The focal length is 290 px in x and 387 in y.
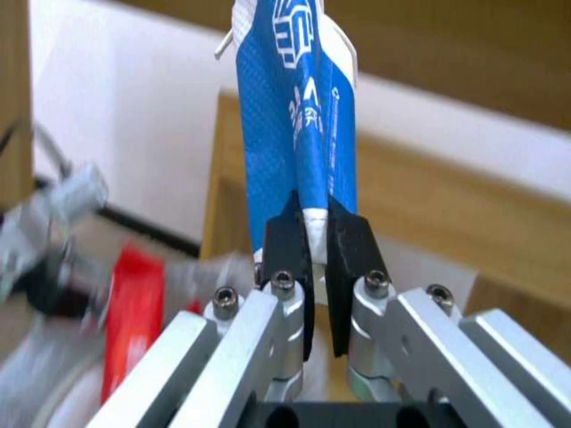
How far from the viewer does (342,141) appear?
14.8 cm

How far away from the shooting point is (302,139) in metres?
0.131

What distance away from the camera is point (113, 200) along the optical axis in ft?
3.397

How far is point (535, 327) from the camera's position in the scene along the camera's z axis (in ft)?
1.605

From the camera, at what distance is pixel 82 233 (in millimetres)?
986

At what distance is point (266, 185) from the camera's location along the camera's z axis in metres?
0.148
